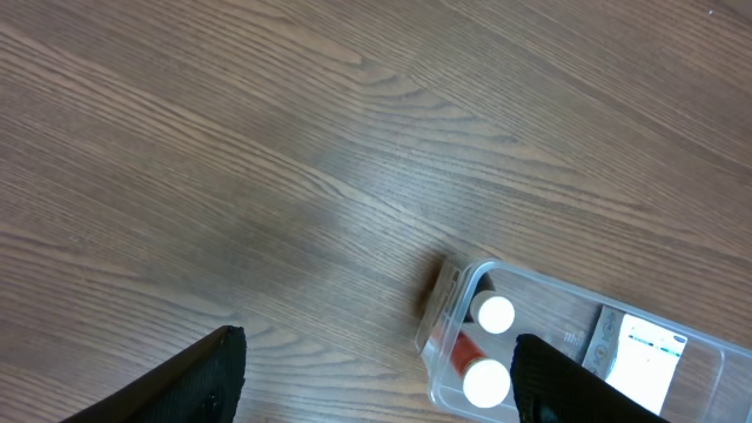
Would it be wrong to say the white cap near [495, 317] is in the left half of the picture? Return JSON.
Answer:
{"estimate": "yes"}
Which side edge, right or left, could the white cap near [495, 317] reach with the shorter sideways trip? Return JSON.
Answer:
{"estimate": "right"}
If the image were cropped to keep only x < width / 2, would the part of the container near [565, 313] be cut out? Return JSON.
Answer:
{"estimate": "yes"}
